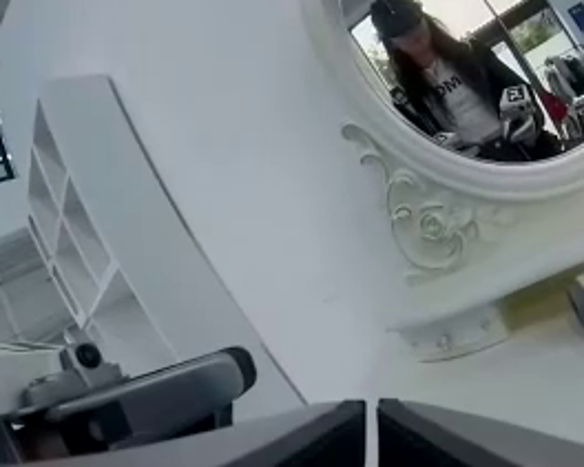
Q1. Depth comparison between the point at <534, 377> and the point at <569, 421>: which is farther?
A1. point at <534, 377>

Q2. Estimate how far from the lens the point at <186, 182> is. Give it in meters. Leave out the unit.
A2. 0.978

Q3. Need the closer of the point at <142, 167> and the point at <454, 218> to the camera.
A3. point at <454, 218>

Q4. Of the point at <412, 14> and the point at <251, 164>, which is a longer way from the camera?
A4. point at <251, 164>

Q5. Tell me the distance between the point at <412, 14> and the point at <142, 167>. Give it in meters. Leave out the unit.
A5. 0.903

Q6. I want to know how far the point at <454, 218> is from the point at <569, 421>. Give it in meters. Leave out the unit.
A6. 0.342

Q7. For the log: distance between the point at <186, 182> and the point at <251, 164> in meters? Leave out the unit.
A7. 0.287

